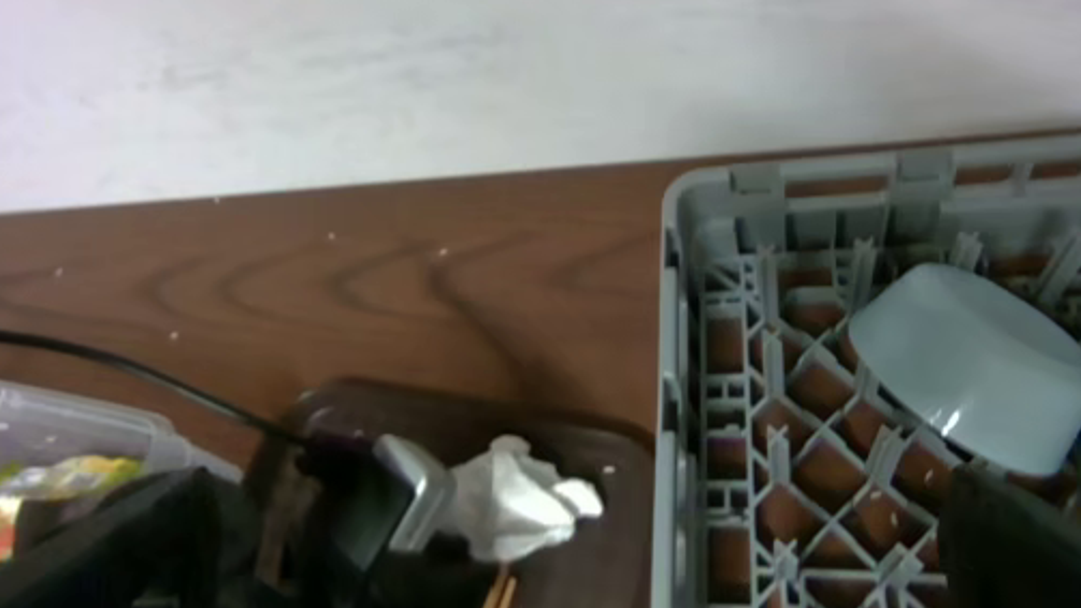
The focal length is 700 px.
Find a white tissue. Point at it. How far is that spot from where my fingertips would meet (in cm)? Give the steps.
Where the fingertips would meet: pixel (588, 527), depth ≈ 9.5 cm
White tissue: pixel (516, 510), depth ≈ 42.3 cm
Ahead = object depth - fingertip depth = 42.3 - 9.5 = 32.8 cm
Right of the fingertips ≈ -4.4 cm
Down from the fingertips ≈ 11.0 cm
Total distance = sqrt(ahead^2 + right^2 + down^2) = sqrt(32.8^2 + (-4.4)^2 + 11.0^2) = 34.9 cm
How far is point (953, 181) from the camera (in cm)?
40.3
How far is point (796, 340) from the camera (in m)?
0.441
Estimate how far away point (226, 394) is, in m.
0.555
